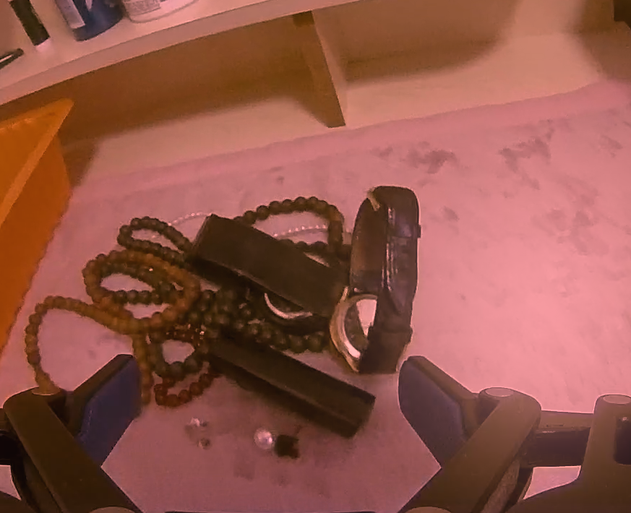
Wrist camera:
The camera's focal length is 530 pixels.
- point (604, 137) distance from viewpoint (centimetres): 28.7
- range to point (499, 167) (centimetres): 29.5
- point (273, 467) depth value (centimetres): 21.5
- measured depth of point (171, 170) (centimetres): 38.4
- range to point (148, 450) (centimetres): 23.4
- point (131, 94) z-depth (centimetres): 46.6
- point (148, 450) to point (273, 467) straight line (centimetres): 6.3
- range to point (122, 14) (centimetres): 37.0
